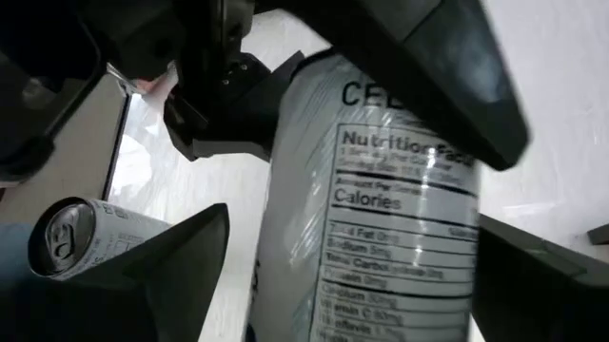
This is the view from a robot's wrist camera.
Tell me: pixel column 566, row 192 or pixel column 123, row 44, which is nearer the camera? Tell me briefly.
It's pixel column 123, row 44.

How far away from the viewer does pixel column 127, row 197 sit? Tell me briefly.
Maybe 41.6 centimeters.

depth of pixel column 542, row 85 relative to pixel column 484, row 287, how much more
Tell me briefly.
by 23.6 centimeters

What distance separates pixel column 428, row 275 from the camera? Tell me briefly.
Roughly 6.3 centimeters from the viewpoint.

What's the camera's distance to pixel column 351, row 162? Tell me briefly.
Somewhere near 6.7 centimeters.

